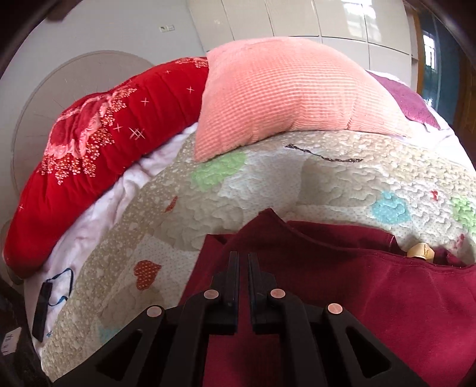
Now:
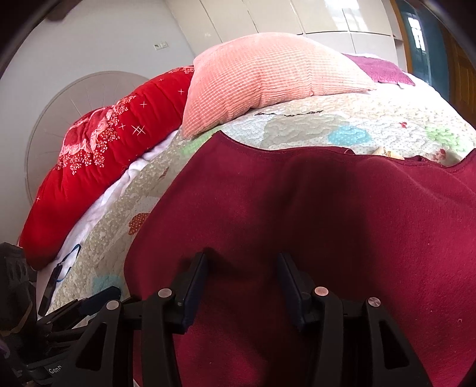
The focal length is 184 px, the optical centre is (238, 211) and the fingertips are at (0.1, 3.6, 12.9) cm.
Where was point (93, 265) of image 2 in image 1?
[96, 311]
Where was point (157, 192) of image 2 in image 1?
[166, 234]
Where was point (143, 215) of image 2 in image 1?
[151, 265]
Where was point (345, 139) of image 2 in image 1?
[387, 214]
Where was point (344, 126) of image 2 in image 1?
[386, 191]
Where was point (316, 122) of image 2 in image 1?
[359, 179]
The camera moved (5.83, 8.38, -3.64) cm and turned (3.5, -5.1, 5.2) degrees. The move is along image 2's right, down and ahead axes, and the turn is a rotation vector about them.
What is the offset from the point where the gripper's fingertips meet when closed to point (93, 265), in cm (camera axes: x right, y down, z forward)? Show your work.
Same point in image 1: (96, 311)
Lens distortion: too large to triangulate
Estimated depth ≈ 21.5 cm
Right of the camera ≈ -23.1 cm
Down from the camera ≈ 8.5 cm
From the fingertips = (right, down, depth) − fingertips = (-23.1, 8.5, 21.5) − (0.1, 3.6, 12.9) = (-23.2, 4.9, 8.6) cm
If I closed now, would that point be between the fingertips? no
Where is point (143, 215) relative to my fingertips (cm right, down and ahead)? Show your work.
Same point in image 1: (151, 265)
Lens distortion: too large to triangulate
Estimated depth ≈ 24.7 cm
Right of the camera ≈ -14.2 cm
Down from the camera ≈ 0.6 cm
From the fingertips = (right, down, depth) − fingertips = (-14.2, 0.6, 24.7) − (0.1, 3.6, 12.9) = (-14.3, -3.0, 11.8) cm
If I closed now, would that point be between the fingertips? no
